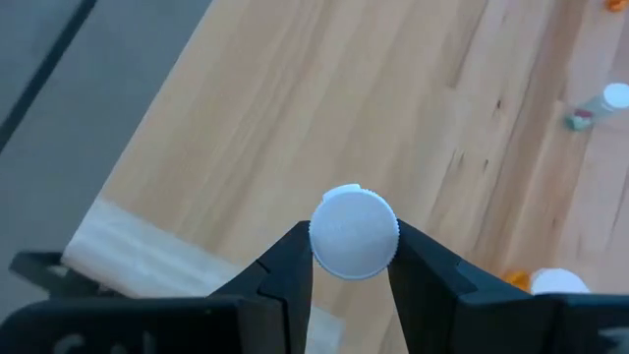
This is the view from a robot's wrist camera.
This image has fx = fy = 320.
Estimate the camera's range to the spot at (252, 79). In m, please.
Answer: approx. 0.244 meters
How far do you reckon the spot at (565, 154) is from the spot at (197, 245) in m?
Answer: approx. 0.392 meters
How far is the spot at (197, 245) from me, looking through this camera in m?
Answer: approx. 0.218 meters
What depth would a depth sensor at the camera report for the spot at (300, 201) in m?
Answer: approx. 0.219 meters
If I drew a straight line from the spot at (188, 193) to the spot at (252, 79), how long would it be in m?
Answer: approx. 0.098 meters
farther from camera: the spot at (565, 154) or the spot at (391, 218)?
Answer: the spot at (565, 154)
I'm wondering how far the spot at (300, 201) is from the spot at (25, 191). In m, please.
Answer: approx. 1.577 meters
